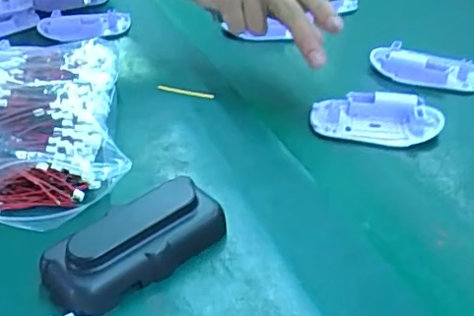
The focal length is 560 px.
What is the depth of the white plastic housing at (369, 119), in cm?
43.7
